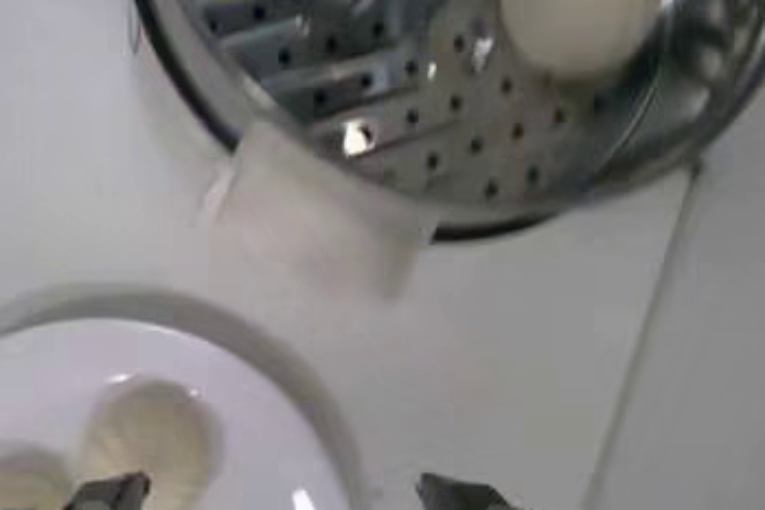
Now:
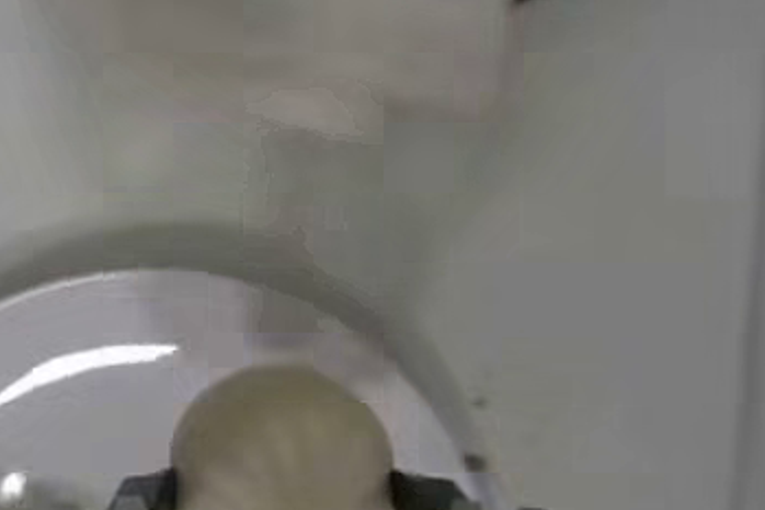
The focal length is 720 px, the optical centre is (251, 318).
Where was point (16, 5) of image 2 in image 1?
[141, 128]
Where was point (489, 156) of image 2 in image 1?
[432, 319]
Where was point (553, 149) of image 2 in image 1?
[478, 327]
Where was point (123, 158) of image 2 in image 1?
[181, 248]
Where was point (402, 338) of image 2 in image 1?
[336, 428]
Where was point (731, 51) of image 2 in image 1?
[620, 295]
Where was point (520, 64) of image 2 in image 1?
[470, 262]
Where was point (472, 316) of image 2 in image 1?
[390, 427]
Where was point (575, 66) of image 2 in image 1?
[508, 275]
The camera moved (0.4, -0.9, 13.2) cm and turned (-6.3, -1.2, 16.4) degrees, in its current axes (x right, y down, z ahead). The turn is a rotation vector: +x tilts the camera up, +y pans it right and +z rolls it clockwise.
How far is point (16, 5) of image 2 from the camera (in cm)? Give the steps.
Same point in image 1: (141, 128)
Lens distortion: small
Without the rotation = (141, 128) rotated by (6.3, 1.2, -16.4) degrees = (91, 81)
Disparity in y = 81 − 5 = 76 px
Pixels from centre = 81 − 318 = -237 px
Depth = (focal length × move down − pixels from centre × move ahead) ÷ disparity = (720 × (-0.9) − (-237) × 13.2) ÷ 76 = (-648 − (-3128.4)) ÷ 76 = 2480.4 ÷ 76 = 32.6 cm
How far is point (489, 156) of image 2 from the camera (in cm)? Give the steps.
Same point in image 1: (432, 319)
Lens distortion: small
Without the rotation = (432, 319) rotated by (6.3, 1.2, -16.4) degrees = (431, 186)
Disparity in x = 431 − 489 = -58 px
Pixels from centre = 431 − 251 = 180 px
Depth = (focal length × move right − pixels from centre × move ahead) ÷ disparity = (720 × 0.4 − 180 × 13.2) ÷ (-58) = (288 − 2376) ÷ (-58) = -2088 ÷ (-58) = 36.0 cm
